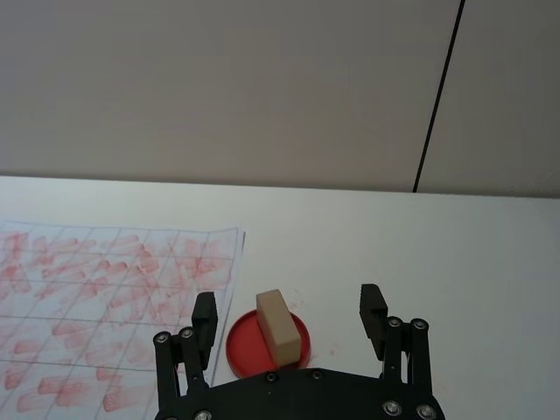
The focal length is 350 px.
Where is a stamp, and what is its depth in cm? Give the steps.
Pixel: (276, 326)
Endpoints: (265, 292), (292, 363)
Span in the image = sqrt((292 - 265)^2 + (363 - 292)^2) = 76 px
True span ≈ 5.4 cm
Depth = focal length * true span / span in the image = 350 * 5.4 / 76 = 24.9 cm
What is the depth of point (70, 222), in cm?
37.5
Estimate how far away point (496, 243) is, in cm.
37.5
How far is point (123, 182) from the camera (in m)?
0.436
